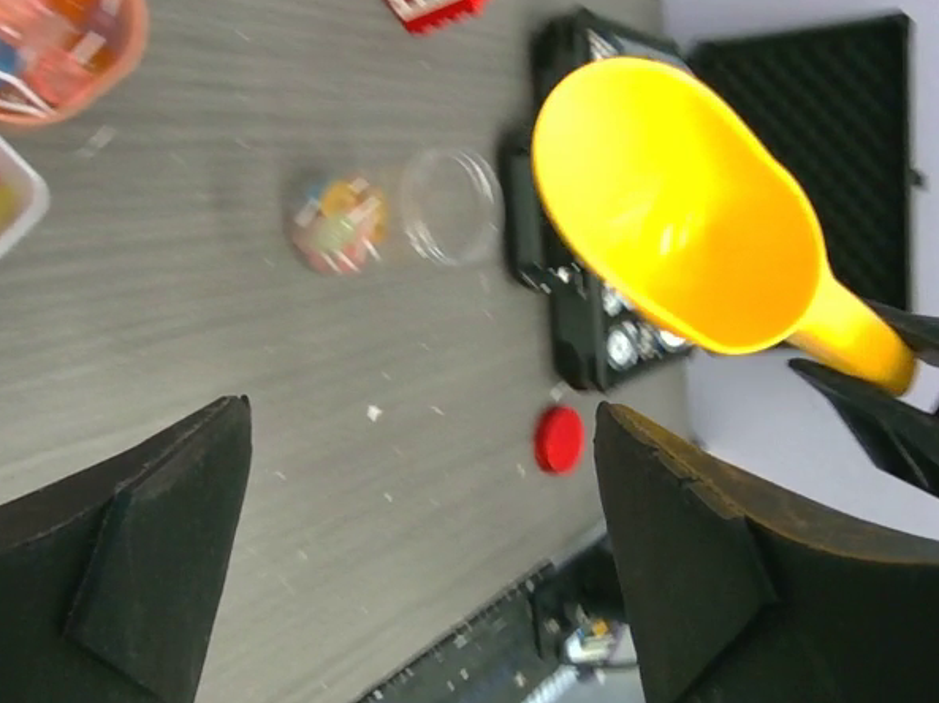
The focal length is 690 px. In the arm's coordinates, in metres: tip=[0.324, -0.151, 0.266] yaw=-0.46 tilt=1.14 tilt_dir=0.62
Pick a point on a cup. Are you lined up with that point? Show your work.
Cup: pixel (452, 205)
Going straight down, the gripper lands at: (49, 384)
Error right in the image: about 0.163 m
Error up in the image: about 0.096 m
Image right, in the arm's axes = (cos(yaw), sin(yaw)) = (cos(-0.46), sin(-0.46)) = (0.896, -0.444)
Image up, in the arm's axes = (-sin(yaw), cos(yaw)) = (0.444, 0.896)
Move = error right * image right + error up * image up = 0.163 * (0.896, -0.444) + 0.096 * (0.444, 0.896) = (0.189, 0.014) m
New position = tip + move = (0.324, -0.151) + (0.189, 0.014) = (0.513, -0.137) m
Distance to move = sqrt(0.189^2 + 0.014^2) = 0.190 m
Lined up (within 0.02 m)? 0.190 >= 0.02, so no
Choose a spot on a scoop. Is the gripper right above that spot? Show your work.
Scoop: pixel (670, 214)
Going straight down, the gripper lands at: (49, 384)
Error right in the image: about 0.111 m
Error up in the image: about 0.060 m
Image right, in the arm's axes = (cos(yaw), sin(yaw)) = (cos(-0.46), sin(-0.46)) = (0.896, -0.444)
Image up, in the arm's axes = (-sin(yaw), cos(yaw)) = (0.444, 0.896)
Move = error right * image right + error up * image up = 0.111 * (0.896, -0.444) + 0.060 * (0.444, 0.896) = (0.126, 0.004) m
New position = tip + move = (0.324, -0.151) + (0.126, 0.004) = (0.450, -0.147) m
Distance to move = sqrt(0.126^2 + 0.004^2) = 0.126 m
Lined up (within 0.02 m)? 0.126 >= 0.02, so no
